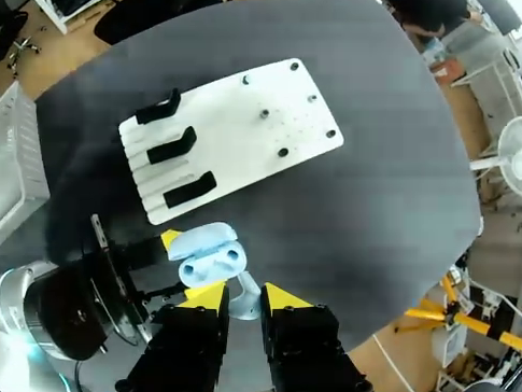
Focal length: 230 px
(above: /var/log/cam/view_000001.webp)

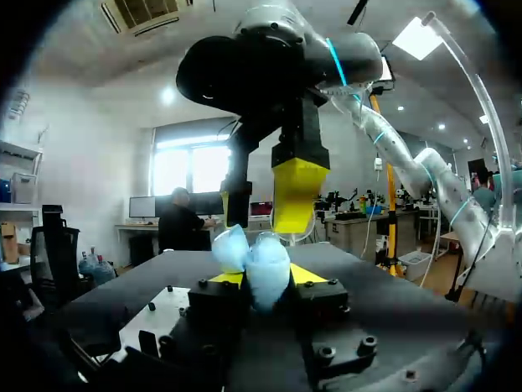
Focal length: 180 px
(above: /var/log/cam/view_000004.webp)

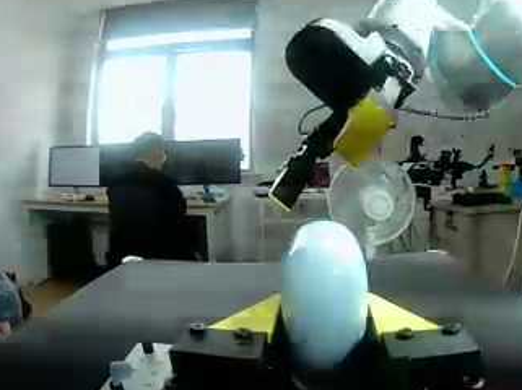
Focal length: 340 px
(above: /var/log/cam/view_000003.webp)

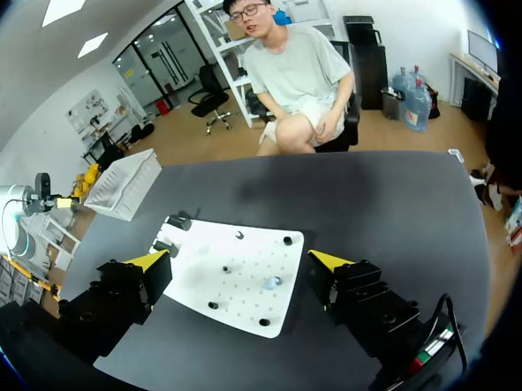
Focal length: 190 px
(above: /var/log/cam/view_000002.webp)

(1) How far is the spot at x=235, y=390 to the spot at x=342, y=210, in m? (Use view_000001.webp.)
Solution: 0.352 metres
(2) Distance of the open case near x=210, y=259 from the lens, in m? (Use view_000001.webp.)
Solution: 0.148 metres
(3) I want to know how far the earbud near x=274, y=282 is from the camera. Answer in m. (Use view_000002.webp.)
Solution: 0.228 metres
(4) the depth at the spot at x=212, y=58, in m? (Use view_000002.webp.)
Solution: 2.874 metres
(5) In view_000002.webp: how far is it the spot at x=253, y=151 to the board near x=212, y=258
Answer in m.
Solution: 1.574 metres
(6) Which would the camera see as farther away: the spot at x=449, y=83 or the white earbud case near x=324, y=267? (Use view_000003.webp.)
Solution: The spot at x=449, y=83
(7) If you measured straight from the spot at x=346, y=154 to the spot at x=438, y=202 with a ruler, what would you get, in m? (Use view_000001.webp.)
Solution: 0.238 metres
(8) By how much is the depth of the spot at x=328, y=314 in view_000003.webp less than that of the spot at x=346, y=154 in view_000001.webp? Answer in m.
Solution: 0.229 metres
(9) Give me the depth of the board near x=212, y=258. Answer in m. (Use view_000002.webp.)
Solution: 0.290 metres
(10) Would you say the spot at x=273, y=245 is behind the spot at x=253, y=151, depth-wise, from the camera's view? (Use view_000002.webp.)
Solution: No
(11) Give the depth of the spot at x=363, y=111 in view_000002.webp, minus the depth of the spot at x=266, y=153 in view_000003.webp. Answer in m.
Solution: -1.050 metres
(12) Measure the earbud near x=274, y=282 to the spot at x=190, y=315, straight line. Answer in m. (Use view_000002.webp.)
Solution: 0.149 metres
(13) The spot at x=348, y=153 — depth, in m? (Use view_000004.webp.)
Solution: 2.710 metres
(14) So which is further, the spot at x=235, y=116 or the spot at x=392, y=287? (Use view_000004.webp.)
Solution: The spot at x=235, y=116
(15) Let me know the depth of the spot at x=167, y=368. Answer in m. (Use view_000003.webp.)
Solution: 0.289 metres
